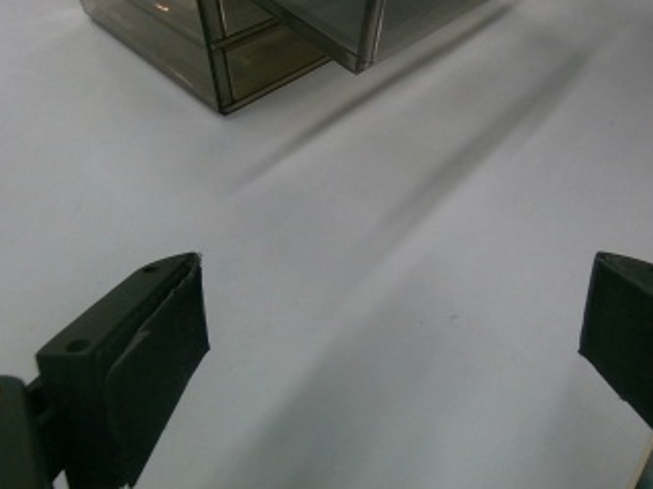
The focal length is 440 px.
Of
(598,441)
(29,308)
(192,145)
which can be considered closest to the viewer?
(598,441)

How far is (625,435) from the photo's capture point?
139 mm

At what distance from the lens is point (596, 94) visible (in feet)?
0.81

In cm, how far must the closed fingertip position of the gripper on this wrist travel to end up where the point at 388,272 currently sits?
6.2

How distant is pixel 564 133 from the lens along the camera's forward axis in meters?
0.23

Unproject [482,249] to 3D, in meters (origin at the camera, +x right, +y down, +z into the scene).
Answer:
(0.065, 0.002, 0.181)

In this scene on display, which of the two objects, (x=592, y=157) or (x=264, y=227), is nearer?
(x=264, y=227)

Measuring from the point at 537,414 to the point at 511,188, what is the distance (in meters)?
0.10

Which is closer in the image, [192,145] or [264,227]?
[264,227]

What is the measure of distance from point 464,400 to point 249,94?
174mm

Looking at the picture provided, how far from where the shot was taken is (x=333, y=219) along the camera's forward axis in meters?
0.19

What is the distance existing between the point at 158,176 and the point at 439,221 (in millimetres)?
126

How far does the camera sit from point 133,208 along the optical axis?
0.19m

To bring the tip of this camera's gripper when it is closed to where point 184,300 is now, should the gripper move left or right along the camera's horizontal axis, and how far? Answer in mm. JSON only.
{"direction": "left", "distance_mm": 42}

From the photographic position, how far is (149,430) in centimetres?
7.3

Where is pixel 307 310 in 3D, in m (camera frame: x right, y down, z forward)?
(-0.007, 0.024, 0.163)

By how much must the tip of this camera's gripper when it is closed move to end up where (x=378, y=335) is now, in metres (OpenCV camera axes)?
(0.003, 0.025, 0.045)

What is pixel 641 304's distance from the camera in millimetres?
76

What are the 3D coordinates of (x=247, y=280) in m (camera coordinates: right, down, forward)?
(-0.030, 0.014, 0.170)

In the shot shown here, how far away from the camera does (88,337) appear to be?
64mm

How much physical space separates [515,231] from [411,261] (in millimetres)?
50

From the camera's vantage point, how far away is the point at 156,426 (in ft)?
0.24

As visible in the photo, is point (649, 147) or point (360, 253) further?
point (649, 147)

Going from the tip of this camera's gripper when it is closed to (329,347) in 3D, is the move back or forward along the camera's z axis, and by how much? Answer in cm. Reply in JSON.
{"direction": "forward", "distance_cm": 4.2}

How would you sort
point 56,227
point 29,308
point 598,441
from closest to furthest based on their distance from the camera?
point 598,441 → point 29,308 → point 56,227

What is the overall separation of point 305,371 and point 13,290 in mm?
110

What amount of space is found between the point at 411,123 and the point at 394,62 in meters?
0.06
